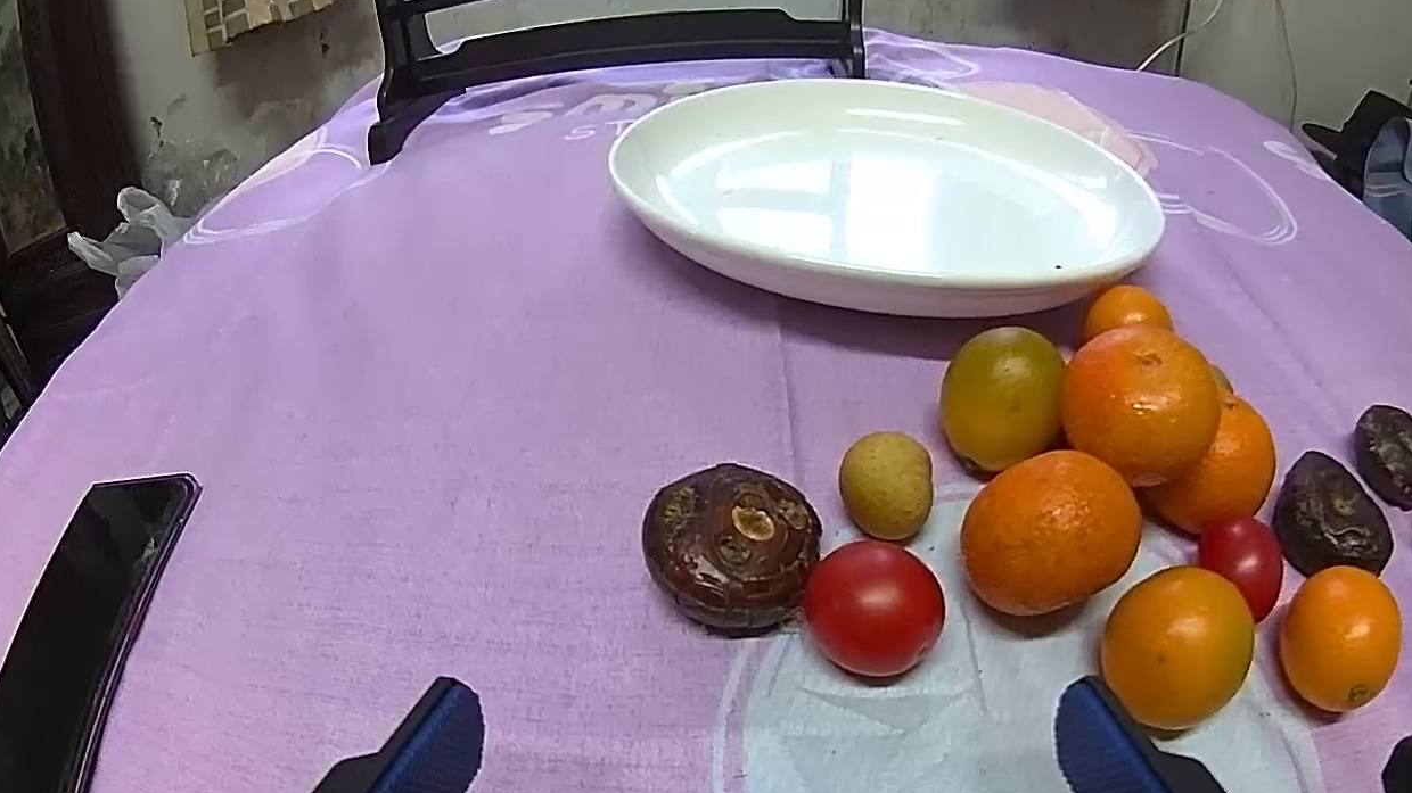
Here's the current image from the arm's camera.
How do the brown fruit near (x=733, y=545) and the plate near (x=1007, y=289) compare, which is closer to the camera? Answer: the brown fruit
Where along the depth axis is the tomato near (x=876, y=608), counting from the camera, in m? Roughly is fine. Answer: 0.15m
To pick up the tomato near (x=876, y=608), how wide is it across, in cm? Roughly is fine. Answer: 3cm
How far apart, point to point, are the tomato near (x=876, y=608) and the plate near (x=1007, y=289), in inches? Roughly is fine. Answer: 5in
